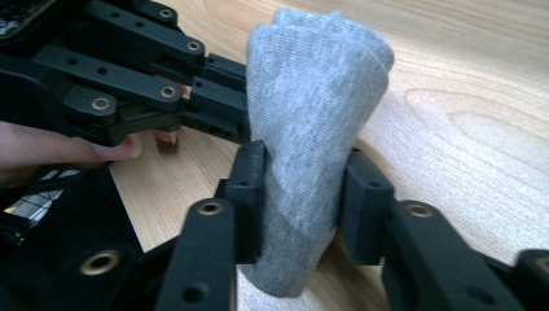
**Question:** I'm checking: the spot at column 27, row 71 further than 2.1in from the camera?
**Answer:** Yes.

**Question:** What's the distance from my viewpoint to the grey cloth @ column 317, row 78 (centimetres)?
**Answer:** 7.8cm, roughly.

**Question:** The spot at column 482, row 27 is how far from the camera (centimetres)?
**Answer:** Depth: 12.8cm.

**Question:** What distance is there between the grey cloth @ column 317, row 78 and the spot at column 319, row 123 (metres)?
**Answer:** Close to 0.013m.

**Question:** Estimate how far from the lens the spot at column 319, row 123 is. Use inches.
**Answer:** I'd estimate 3.0in.

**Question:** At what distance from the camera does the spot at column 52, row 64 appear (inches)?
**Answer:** It's roughly 3.6in from the lens.

